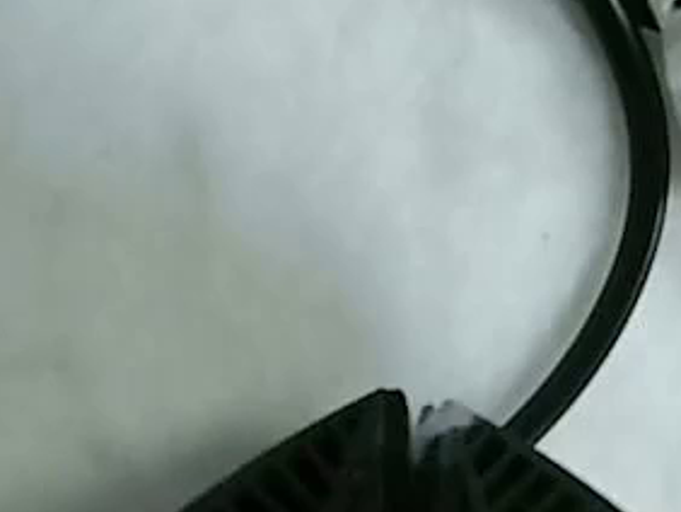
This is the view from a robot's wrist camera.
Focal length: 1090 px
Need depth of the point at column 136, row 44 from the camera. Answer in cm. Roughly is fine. 14 centimetres.
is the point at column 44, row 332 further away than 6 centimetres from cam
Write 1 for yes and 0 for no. 1
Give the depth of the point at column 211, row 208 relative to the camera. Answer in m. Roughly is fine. 0.14 metres.
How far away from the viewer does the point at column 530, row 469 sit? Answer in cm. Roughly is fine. 12 centimetres.
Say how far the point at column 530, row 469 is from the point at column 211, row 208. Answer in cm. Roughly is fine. 5 centimetres.
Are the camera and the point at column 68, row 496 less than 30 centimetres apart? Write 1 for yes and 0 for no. 1
